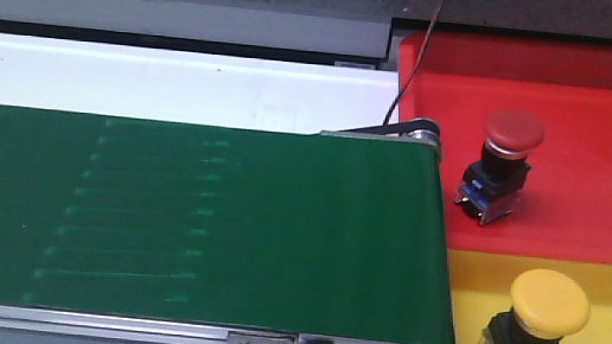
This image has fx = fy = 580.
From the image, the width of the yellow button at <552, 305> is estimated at 3.6 cm.
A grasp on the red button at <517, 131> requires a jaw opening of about 3.5 cm.
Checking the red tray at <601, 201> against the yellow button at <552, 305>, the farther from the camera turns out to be the red tray.
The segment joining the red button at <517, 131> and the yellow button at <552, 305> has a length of 13.0 cm.
